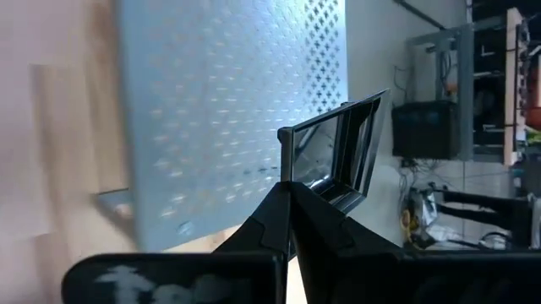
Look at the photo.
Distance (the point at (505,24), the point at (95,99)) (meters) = 3.1
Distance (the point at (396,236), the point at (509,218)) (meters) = 1.0
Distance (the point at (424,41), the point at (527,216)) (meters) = 1.9
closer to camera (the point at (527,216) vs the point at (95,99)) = point at (95,99)
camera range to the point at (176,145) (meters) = 0.2
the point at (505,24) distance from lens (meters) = 2.3
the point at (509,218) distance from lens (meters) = 2.6
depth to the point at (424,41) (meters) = 2.9
